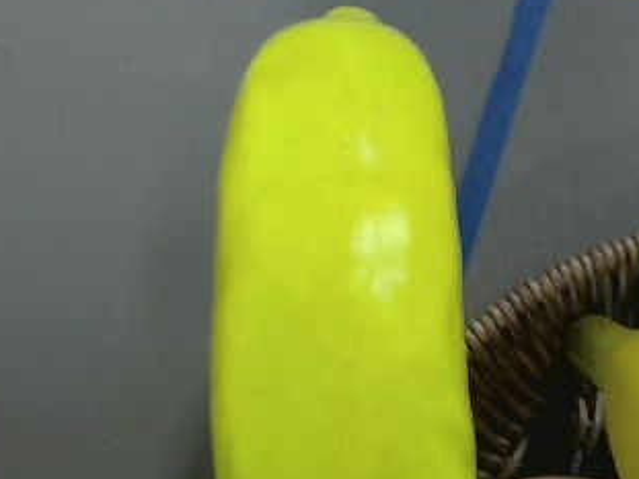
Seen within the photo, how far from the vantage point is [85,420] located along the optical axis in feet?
1.051

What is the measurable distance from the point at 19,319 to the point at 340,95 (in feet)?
0.735

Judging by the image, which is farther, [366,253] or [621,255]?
[621,255]

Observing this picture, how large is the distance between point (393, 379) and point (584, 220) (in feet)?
0.775

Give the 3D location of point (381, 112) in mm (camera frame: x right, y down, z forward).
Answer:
(8, -17, 127)

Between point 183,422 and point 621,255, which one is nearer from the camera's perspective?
point 621,255

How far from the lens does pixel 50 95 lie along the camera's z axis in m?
0.319

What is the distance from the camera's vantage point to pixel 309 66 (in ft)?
0.433

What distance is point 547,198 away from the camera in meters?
0.334

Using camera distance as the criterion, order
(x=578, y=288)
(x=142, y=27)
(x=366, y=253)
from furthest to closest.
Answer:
1. (x=142, y=27)
2. (x=578, y=288)
3. (x=366, y=253)

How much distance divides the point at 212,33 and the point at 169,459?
0.145m

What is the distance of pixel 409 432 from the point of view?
4.47 inches

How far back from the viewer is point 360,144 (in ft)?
0.404

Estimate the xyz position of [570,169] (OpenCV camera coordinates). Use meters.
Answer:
(0.087, -0.024, 0.335)

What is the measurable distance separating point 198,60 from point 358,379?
22.4 centimetres

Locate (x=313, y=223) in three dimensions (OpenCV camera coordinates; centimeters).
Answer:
(-0.1, -0.2, 11.8)

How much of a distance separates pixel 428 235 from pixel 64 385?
229 millimetres

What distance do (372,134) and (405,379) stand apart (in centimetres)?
3.2

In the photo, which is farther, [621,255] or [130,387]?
[130,387]

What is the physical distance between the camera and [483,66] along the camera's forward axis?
32.3cm

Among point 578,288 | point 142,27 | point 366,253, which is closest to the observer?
point 366,253

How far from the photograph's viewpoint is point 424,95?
135 mm

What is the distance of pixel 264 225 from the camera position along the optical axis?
121 millimetres
